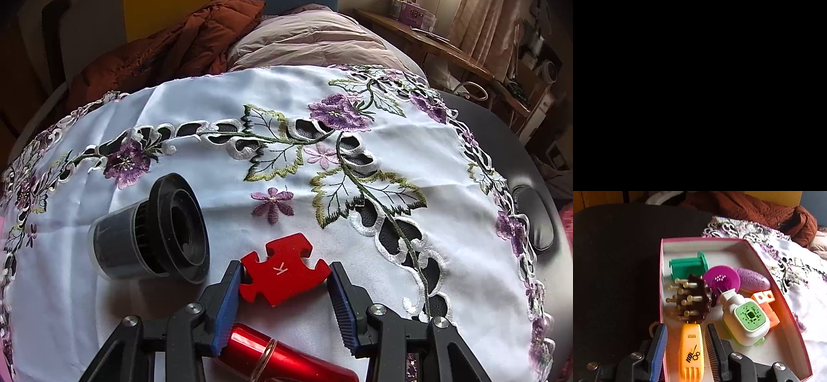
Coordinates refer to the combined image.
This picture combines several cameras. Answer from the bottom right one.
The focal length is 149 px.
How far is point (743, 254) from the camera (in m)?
0.30
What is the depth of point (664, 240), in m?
0.29
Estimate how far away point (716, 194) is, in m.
0.66
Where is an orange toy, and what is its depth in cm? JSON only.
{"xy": [691, 357], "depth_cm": 14.2}
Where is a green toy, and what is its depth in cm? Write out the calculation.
Location: (688, 265)
Edges: (671, 271), (706, 262)
Span in the image = sqrt((706 - 671)**2 + (271 - 262)**2) = 36 px
Real span ~ 5.7 cm
Distance = focal length * real span / span in the image = 149 * 5.7 / 36 = 23.6 cm
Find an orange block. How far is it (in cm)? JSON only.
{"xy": [766, 305], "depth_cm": 19.8}
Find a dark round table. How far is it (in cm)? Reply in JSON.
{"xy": [592, 264], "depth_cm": 27.8}
